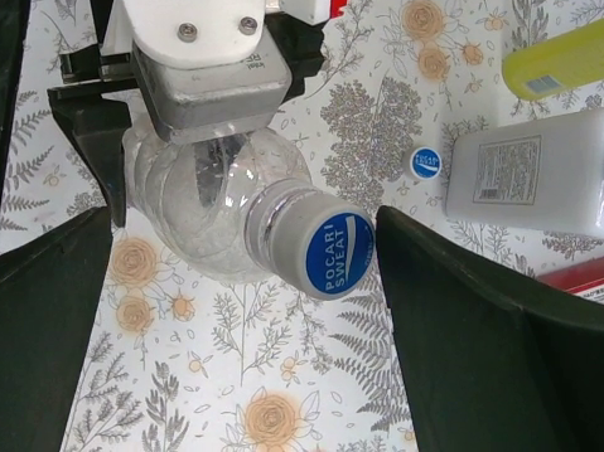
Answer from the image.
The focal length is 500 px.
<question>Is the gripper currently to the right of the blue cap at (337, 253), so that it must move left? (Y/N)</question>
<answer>N</answer>
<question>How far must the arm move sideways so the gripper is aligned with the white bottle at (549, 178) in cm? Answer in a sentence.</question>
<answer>It's 19.0 cm right.</answer>
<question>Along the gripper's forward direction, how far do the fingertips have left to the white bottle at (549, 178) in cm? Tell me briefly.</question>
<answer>Around 10.6 cm forward.</answer>
